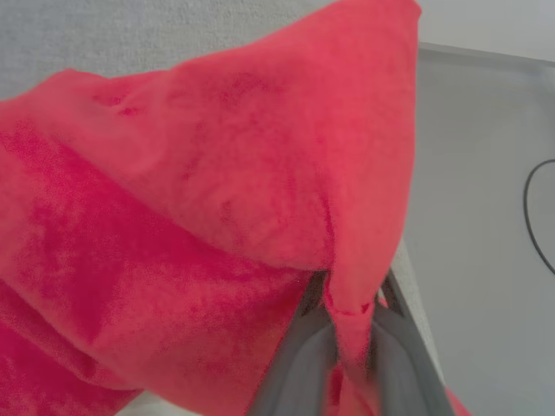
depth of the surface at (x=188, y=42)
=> approx. 258 millimeters
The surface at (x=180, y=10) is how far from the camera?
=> approx. 271 millimeters
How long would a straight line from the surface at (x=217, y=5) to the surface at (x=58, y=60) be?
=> approx. 114 millimeters
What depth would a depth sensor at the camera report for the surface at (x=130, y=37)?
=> approx. 248 millimeters
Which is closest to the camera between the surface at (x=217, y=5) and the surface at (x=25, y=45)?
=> the surface at (x=25, y=45)
